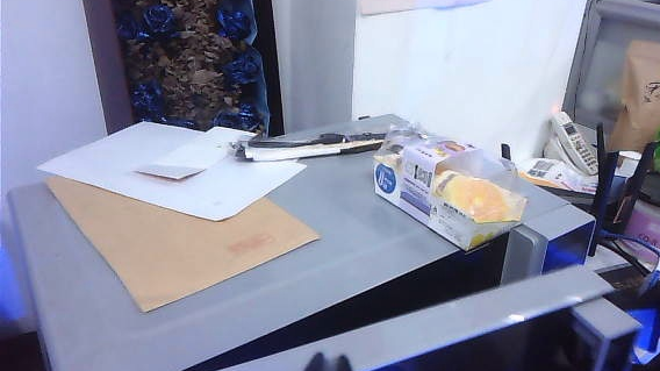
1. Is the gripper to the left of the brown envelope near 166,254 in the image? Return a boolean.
False
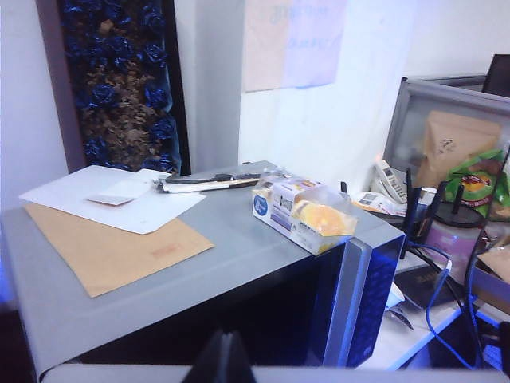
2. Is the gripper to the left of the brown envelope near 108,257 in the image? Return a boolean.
False
